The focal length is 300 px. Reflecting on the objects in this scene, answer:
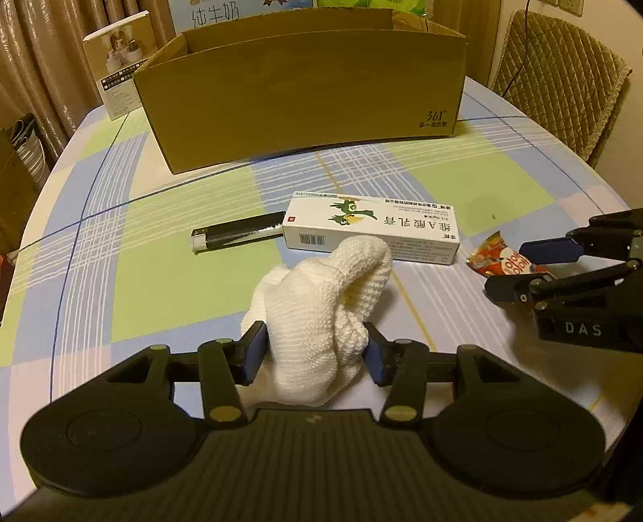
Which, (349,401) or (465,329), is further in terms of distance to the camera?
(465,329)

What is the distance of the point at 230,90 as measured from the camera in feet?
0.774

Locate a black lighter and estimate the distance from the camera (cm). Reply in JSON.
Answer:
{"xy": [237, 237], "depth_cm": 22.9}

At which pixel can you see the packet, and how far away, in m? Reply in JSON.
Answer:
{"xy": [496, 257], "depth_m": 0.187}

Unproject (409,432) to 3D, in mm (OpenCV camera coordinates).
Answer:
(20, 38, 54)

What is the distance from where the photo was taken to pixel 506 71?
656mm

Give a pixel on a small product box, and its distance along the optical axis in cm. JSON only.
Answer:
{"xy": [121, 64], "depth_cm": 36.8}

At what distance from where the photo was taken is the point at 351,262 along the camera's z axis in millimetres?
137

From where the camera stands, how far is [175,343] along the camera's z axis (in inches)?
7.18

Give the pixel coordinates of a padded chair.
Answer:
(562,76)

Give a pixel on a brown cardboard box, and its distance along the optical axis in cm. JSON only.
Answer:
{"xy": [305, 96], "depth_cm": 25.5}

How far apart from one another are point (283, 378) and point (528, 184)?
0.313 meters

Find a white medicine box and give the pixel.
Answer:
[374, 229]

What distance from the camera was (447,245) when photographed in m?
0.190

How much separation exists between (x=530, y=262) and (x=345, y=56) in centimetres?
22.9

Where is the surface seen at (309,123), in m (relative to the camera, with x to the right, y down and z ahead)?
(-0.005, -0.133, 0.281)

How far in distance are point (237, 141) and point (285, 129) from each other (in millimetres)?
50

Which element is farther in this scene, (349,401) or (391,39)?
(391,39)

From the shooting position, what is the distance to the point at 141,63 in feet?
1.282

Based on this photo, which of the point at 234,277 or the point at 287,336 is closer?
the point at 287,336

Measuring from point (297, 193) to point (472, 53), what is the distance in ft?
3.142

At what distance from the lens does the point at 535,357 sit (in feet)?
0.508

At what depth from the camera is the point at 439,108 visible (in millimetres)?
282
